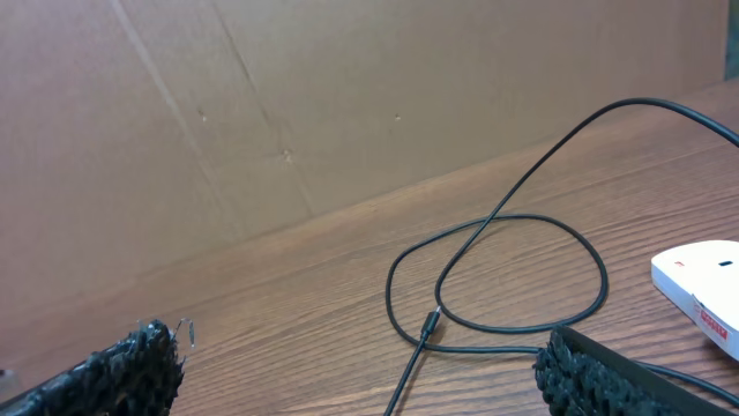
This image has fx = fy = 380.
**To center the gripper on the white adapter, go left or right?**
To bring the tool in line with the white adapter, nudge it right.

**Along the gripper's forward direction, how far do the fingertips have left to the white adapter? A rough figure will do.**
Counting only the direction the gripper points, the white adapter is ahead of the jaw tips by 6 inches.

